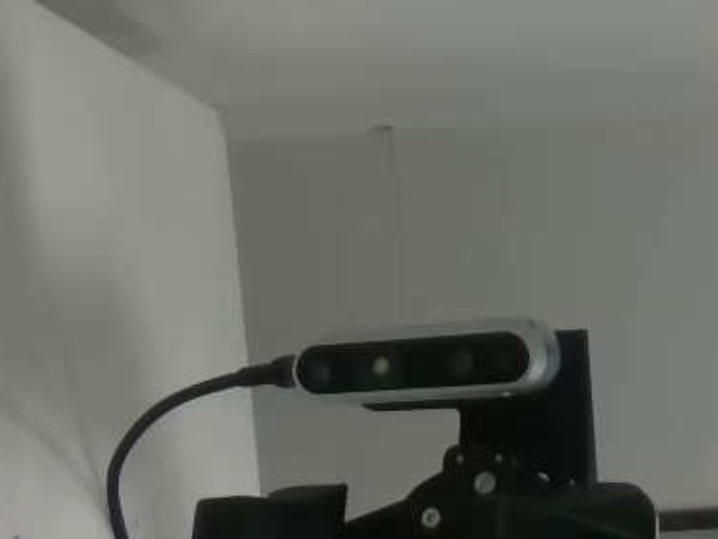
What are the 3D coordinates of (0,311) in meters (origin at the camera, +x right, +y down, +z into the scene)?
(-0.124, 0.015, 0.414)

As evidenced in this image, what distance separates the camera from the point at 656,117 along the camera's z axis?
2.845 feet

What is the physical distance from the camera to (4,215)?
42.8cm

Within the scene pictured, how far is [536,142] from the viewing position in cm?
86.5

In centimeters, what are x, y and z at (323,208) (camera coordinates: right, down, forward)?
(-2.6, -4.6, 86.1)

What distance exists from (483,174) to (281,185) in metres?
0.15

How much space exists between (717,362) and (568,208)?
170mm

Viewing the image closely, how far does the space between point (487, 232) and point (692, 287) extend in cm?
16.6

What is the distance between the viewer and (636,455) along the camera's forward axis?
0.88 m

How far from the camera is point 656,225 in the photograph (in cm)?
86.9

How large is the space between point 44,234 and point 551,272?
1.600 feet

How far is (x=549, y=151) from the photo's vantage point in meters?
0.86

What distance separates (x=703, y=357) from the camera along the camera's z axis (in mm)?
875

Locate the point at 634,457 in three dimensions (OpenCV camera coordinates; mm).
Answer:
(215, 146, 878)

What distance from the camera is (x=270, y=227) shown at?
0.86 m

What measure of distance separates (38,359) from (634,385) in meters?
0.55

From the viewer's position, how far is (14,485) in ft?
1.33

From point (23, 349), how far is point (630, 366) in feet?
1.83
